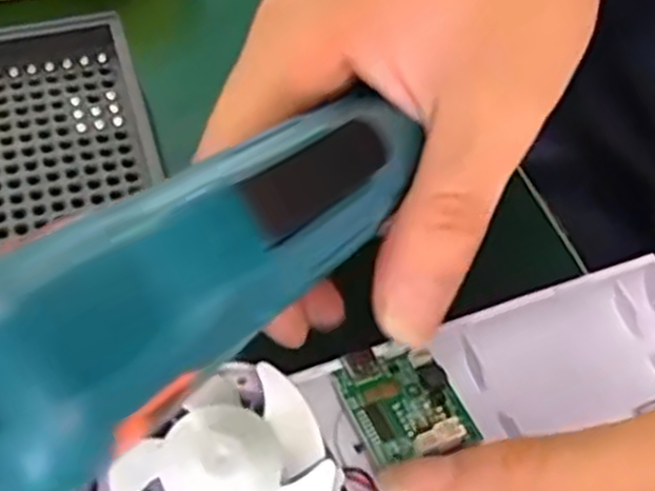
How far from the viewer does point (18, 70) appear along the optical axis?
278 millimetres

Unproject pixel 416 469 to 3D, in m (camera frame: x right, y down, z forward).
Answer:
(0.020, 0.051, 0.183)

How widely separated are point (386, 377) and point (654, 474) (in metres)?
0.068

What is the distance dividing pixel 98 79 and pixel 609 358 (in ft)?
0.607

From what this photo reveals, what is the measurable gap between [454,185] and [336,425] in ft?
0.226

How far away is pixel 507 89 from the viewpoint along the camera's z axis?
7.91 inches

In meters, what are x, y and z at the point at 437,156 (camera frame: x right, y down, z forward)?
(0.025, -0.020, 0.196)

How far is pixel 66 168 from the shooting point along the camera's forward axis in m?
0.258

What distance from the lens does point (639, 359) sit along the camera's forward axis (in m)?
0.235

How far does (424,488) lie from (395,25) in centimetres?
10.6

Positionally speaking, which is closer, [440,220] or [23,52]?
[440,220]

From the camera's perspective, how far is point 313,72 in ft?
0.651

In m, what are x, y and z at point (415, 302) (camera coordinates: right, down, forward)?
(0.020, 0.014, 0.191)

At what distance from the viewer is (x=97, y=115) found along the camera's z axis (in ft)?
0.891

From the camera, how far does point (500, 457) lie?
17.8cm

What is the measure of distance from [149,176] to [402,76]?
0.313 feet

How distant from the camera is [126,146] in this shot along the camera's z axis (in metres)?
0.265

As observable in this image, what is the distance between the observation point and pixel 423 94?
8.02 inches

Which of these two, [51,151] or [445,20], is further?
[51,151]

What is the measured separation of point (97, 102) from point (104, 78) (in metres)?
0.012
